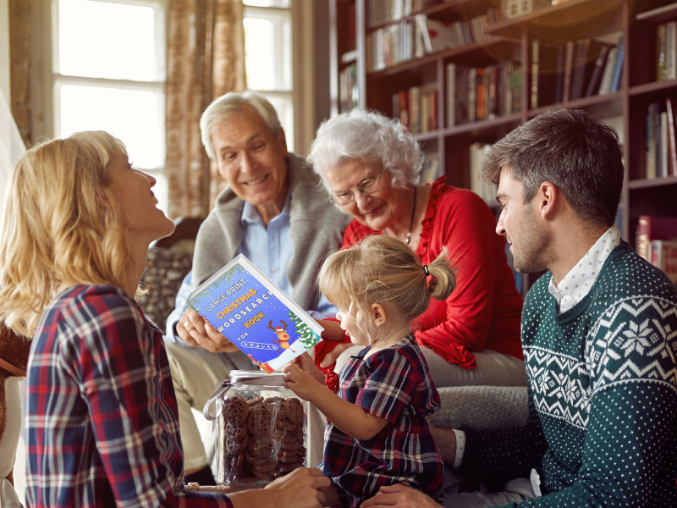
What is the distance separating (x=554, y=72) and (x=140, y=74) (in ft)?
7.05

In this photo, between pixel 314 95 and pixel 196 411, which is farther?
pixel 314 95

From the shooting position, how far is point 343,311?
1.44 meters

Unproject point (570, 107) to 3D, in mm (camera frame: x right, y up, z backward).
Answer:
(934, 591, -2760)

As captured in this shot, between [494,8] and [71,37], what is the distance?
2151 mm

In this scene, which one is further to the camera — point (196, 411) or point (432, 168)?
point (432, 168)

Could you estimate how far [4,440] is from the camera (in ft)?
4.49

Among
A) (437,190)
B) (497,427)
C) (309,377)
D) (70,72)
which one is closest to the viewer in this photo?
(309,377)

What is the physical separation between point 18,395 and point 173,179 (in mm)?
2250

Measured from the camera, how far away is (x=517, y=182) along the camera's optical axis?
130cm

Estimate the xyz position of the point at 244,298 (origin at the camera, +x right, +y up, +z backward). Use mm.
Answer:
(-183, -86, -1323)

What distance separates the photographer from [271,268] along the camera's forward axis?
2.36 metres

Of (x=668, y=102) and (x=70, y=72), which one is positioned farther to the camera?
(x=70, y=72)

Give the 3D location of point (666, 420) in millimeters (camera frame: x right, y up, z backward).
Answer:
(499, -253, -1044)

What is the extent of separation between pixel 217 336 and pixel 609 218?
41.7 inches

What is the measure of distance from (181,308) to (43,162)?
1.18 meters

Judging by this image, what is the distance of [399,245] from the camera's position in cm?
145

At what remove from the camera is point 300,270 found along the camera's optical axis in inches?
89.7

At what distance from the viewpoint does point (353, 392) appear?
137 cm

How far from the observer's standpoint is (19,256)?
1.05 m

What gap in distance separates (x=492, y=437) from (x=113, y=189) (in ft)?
3.24

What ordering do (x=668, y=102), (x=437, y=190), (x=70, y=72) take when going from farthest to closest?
1. (x=70, y=72)
2. (x=668, y=102)
3. (x=437, y=190)

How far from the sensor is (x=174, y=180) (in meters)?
3.56
